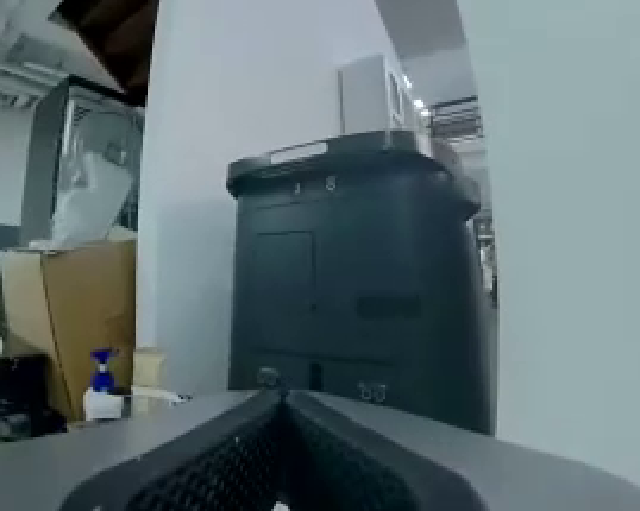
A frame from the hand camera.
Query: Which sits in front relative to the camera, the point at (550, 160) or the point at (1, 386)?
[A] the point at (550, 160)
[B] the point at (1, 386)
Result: [A] the point at (550, 160)
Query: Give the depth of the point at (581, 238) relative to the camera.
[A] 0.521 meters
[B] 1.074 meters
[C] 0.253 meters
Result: [C] 0.253 meters
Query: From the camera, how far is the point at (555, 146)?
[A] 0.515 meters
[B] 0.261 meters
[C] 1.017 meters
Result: [B] 0.261 meters
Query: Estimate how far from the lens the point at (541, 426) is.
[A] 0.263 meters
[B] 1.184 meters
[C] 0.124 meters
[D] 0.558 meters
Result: [A] 0.263 meters
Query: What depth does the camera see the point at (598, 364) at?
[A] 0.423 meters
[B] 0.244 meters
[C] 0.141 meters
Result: [B] 0.244 meters
